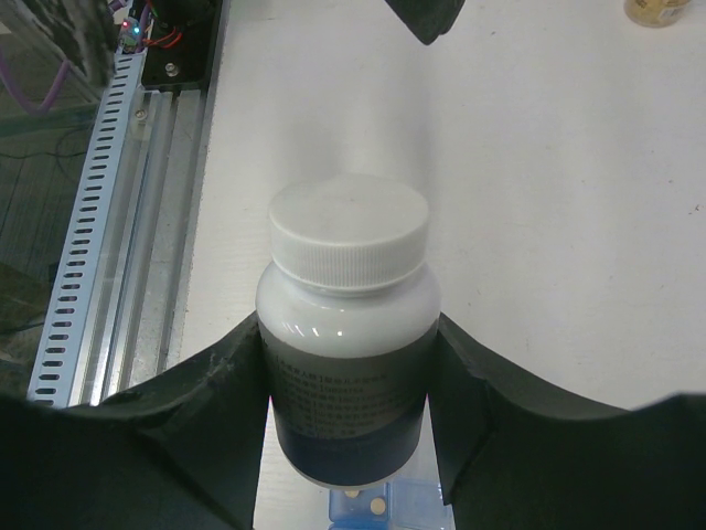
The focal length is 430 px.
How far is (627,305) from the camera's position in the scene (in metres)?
0.31

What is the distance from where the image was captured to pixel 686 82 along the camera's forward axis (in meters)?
0.37

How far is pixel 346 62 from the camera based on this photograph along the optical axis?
41.6 cm

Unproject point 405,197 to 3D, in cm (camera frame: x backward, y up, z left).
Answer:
(-10.7, 1.8, -1.3)

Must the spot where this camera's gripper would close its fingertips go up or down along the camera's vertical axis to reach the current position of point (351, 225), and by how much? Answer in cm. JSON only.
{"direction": "up", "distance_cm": 2.7}

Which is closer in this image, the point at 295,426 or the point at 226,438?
the point at 226,438

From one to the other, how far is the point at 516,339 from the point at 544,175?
0.464 feet

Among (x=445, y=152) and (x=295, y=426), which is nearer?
(x=295, y=426)

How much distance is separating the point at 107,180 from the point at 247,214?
0.15m

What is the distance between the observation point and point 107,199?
0.40 m

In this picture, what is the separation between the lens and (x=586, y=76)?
38.2 cm

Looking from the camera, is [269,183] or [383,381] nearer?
[383,381]

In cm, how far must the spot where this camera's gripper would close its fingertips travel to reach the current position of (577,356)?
23.0

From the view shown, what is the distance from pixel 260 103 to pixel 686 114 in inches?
14.78

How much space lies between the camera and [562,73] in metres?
0.39

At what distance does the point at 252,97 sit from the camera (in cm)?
41.4

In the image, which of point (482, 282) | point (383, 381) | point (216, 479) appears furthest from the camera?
point (482, 282)

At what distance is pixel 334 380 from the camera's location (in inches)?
4.12

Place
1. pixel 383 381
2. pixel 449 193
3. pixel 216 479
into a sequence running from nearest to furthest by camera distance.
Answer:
pixel 216 479 < pixel 383 381 < pixel 449 193

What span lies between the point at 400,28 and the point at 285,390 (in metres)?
0.41

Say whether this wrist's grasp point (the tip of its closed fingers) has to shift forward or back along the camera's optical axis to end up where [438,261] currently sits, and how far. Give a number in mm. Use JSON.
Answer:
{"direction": "forward", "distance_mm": 191}

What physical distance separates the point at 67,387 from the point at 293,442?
0.31 m

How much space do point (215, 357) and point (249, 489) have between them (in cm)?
3.8

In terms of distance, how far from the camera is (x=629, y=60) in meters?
0.38

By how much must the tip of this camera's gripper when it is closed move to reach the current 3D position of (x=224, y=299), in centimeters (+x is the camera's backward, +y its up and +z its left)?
(-20.0, -0.8, 10.5)

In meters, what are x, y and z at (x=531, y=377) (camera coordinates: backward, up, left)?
(-0.089, -0.023, -0.037)

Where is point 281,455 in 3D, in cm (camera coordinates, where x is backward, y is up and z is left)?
(-30.7, -13.4, 5.2)
